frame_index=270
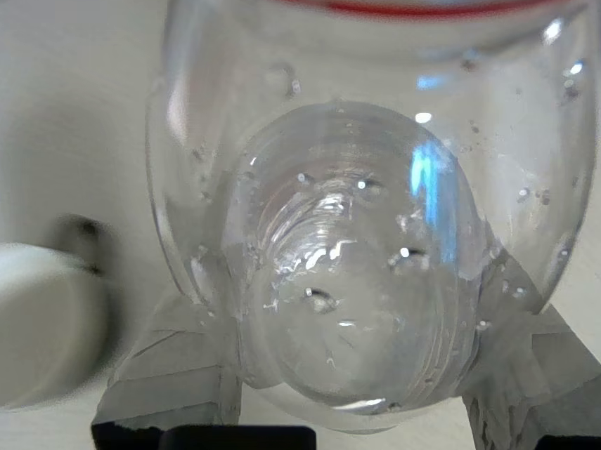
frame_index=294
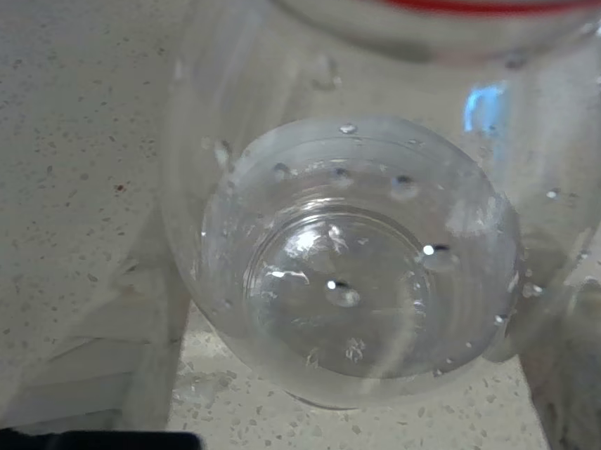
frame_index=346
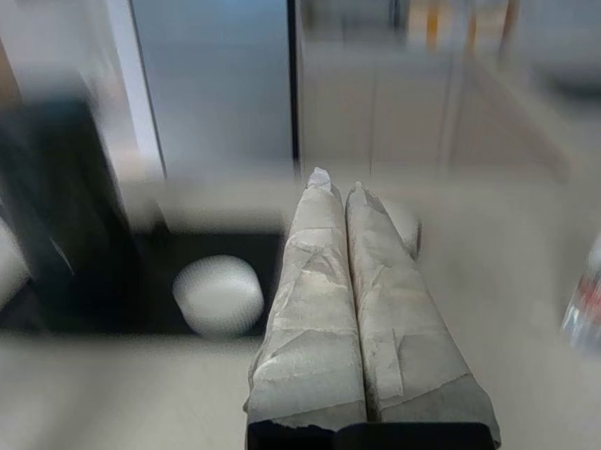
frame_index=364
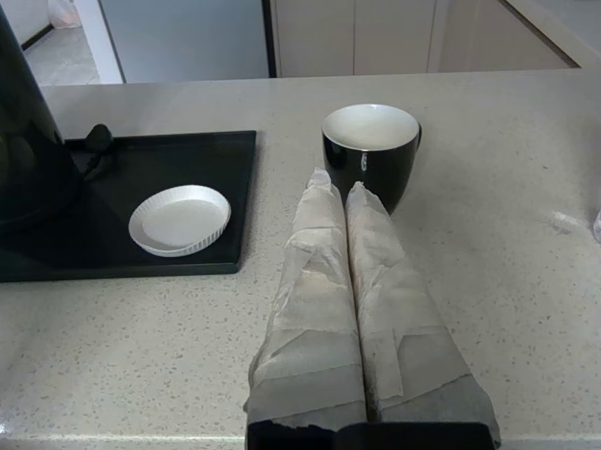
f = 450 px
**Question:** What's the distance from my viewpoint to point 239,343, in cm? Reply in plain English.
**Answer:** Point 239,343 is at a depth of 35.9 cm.

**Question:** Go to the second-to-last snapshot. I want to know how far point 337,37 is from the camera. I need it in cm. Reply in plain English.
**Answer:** Looking through the camera, point 337,37 is about 185.8 cm away.

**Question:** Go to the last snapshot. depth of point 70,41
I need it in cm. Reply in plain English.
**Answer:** Relative to the camera, point 70,41 sits at a depth of 391.5 cm.

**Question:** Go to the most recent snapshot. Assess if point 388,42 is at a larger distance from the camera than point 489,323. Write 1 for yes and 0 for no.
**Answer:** 1

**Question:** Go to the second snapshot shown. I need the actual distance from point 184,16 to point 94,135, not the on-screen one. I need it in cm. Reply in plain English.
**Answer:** Measured point to point, point 184,16 and point 94,135 are 8.2 cm apart.

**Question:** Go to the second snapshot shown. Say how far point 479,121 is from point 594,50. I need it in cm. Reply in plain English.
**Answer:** Point 594,50 lies at a distance from point 479,121 of about 7.9 cm.

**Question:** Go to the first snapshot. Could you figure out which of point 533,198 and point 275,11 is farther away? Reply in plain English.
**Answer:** For point 533,198 versus point 275,11, the deeper object is point 275,11.

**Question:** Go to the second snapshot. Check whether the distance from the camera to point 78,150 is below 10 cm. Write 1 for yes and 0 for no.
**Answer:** 0

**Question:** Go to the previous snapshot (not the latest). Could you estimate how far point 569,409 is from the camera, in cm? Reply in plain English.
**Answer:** The estimated depth of point 569,409 from the camera is 44.1 cm.

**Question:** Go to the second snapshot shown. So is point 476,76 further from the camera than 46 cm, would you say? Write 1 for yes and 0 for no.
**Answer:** 0

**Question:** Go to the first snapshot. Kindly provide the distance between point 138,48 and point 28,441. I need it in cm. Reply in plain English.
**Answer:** The estimated distance from point 28,441 to point 138,48 is 30.9 cm.

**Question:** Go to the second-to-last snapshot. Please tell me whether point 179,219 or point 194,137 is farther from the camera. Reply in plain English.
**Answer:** Of point 179,219 and point 194,137, the one sitting further away is point 194,137.

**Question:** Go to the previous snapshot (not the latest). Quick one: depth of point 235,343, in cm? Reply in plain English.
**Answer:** The camera is separated from point 235,343 by 51.3 cm.

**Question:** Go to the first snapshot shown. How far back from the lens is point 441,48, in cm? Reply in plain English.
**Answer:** Point 441,48 lies at roughly 36.8 cm from the camera.

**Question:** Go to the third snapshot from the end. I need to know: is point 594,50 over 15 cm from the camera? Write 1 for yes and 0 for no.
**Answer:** 1

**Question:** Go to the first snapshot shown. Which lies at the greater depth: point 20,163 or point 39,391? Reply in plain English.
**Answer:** When point 20,163 and point 39,391 are compared by camera distance, the farther is point 20,163.

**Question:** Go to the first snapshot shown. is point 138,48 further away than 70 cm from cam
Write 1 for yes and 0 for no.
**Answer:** 0

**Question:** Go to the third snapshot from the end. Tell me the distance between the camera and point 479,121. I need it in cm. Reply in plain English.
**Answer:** The z-distance from the camera to point 479,121 is 19.9 cm.

